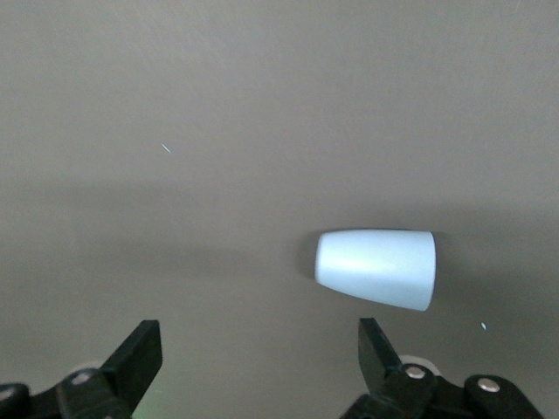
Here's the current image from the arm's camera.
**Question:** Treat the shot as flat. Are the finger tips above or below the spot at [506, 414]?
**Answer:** Above

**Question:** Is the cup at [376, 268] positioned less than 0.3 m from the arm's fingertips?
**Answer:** Yes

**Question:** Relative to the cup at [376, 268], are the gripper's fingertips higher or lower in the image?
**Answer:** Lower

